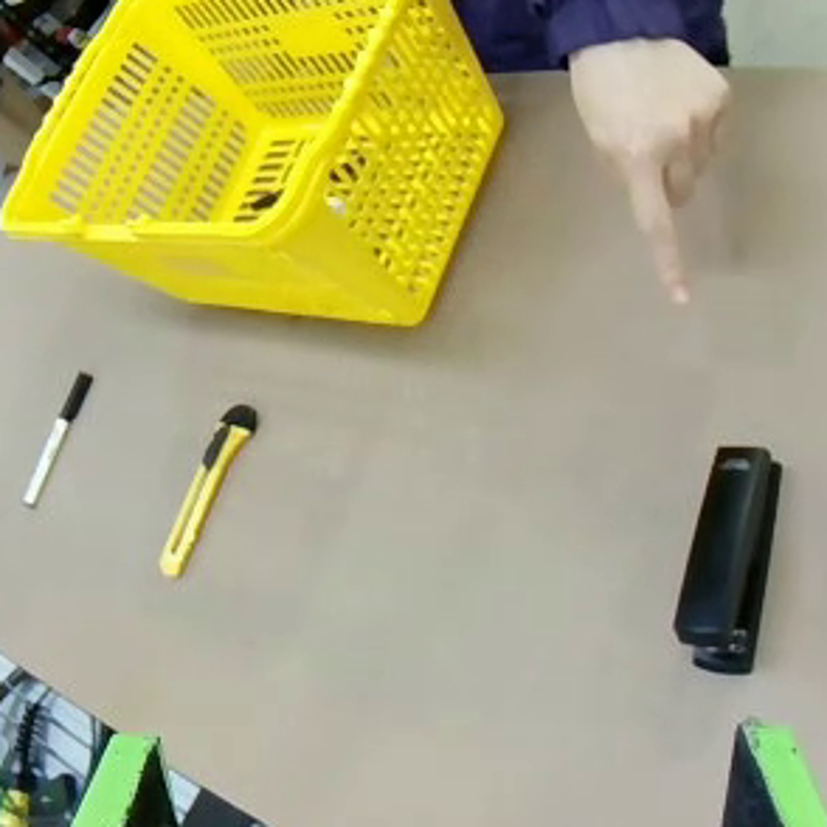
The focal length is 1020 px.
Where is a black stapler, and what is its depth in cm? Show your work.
Position in the image: (732, 544)
Edges: (710, 671), (744, 449)
Size in pixels = sqrt((744 - 710)^2 + (671 - 449)^2) = 225 px
Physical size: about 12.0 cm
Distance = focal length * physical size / size in pixels = 1020 * 12.0 / 225 = 54.4 cm
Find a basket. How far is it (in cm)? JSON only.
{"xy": [271, 136], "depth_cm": 90.9}
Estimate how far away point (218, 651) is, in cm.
71.9
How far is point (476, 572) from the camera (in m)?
0.631
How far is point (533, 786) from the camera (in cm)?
55.7
